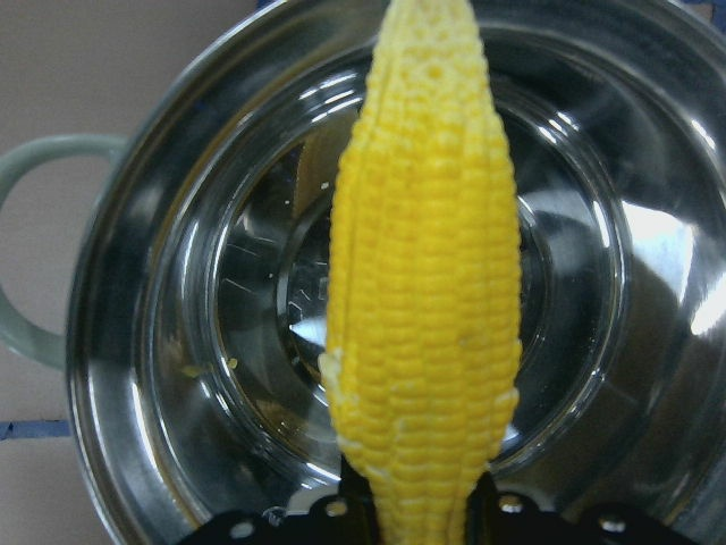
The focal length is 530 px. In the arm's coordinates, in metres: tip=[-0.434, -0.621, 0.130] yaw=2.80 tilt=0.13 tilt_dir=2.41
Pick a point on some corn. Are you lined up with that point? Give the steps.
Corn: pixel (420, 362)
Where the gripper would land: (406, 463)
Error right in the picture: about -0.004 m
Error up in the picture: about 0.045 m
Picture right, in the arm's axes = (cos(yaw), sin(yaw)) = (cos(2.80), sin(2.80)) = (-0.942, 0.335)
Picture up, in the arm's axes = (-sin(yaw), cos(yaw)) = (-0.335, -0.942)
Move = error right * picture right + error up * picture up = -0.004 * (-0.942, 0.335) + 0.045 * (-0.335, -0.942) = (-0.011, -0.044) m
Target = tip + move = (-0.434, -0.621) + (-0.011, -0.044) = (-0.445, -0.665) m
Length of the move = sqrt((-0.011)^2 + (-0.044)^2) = 0.045 m
Lined up (within 0.02 m)? 0.045 >= 0.02, so no
